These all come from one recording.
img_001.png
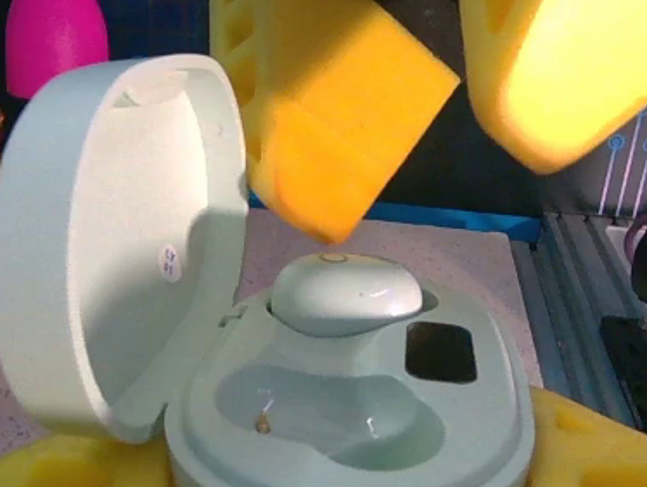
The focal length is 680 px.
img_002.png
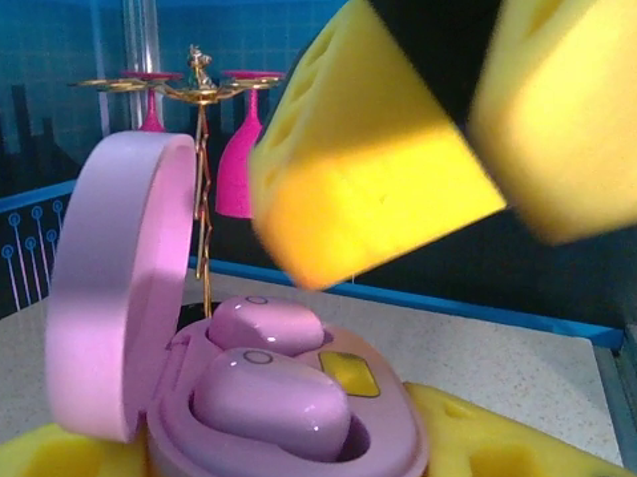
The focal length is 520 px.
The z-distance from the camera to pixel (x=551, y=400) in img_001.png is 8.2 centimeters.
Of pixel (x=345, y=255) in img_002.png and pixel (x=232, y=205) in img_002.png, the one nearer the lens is pixel (x=345, y=255) in img_002.png.
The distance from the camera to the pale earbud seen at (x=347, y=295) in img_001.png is 8.9 centimeters.
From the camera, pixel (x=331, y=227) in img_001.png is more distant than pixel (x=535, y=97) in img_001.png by 4.2 centimeters.
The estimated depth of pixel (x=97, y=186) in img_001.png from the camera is 6.8 centimeters.
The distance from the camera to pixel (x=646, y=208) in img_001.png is 71.7 centimeters.
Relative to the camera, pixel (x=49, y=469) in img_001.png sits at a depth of 7.1 centimeters.
